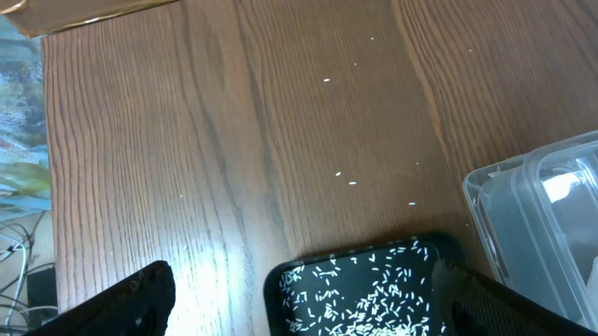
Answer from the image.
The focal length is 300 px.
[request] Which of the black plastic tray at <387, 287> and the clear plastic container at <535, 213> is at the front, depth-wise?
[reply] It looks like the clear plastic container is nearer.
